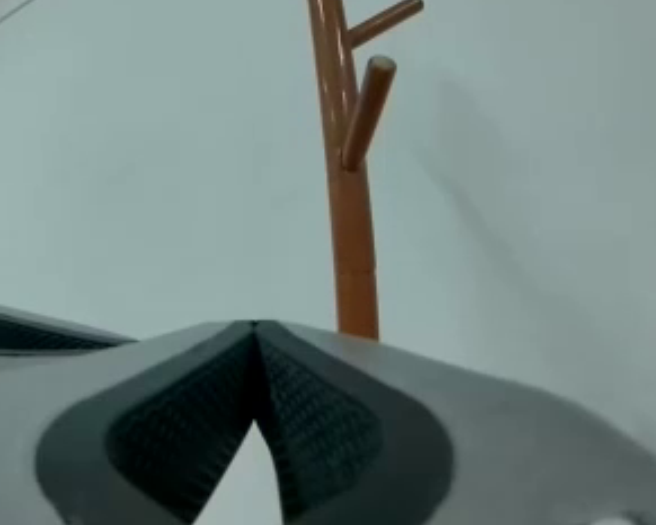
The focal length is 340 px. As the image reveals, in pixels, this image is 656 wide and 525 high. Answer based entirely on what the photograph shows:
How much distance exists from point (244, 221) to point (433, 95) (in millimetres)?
417

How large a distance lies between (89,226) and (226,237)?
1.250 ft

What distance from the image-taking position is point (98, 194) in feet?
2.260

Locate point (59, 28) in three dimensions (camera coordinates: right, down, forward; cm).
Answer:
(-80.3, -66.1, 64.9)

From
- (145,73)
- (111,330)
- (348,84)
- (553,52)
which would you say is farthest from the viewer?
(111,330)

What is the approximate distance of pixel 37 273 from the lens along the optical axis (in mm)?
757

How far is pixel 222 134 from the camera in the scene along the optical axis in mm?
617

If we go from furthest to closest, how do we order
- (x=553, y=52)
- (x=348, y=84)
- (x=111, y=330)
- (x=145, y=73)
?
(x=111, y=330) > (x=145, y=73) > (x=553, y=52) > (x=348, y=84)

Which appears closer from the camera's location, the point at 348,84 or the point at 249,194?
the point at 348,84

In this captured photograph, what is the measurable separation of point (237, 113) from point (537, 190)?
1.848ft

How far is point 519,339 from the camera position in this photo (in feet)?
1.909

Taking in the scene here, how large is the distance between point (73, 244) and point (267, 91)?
62.2cm

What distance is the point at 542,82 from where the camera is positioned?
20.13 inches

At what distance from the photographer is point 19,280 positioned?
77.6cm

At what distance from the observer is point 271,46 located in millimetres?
573

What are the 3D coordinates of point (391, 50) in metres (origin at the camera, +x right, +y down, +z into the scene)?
(0.131, -0.373, 0.543)

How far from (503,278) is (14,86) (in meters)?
1.418

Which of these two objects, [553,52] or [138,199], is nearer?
[553,52]

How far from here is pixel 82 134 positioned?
26.66 inches

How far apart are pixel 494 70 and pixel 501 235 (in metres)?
0.282

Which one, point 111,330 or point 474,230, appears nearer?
point 474,230

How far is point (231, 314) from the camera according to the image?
0.667 meters

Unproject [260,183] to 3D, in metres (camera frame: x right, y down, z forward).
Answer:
(-0.125, -0.145, 0.620)
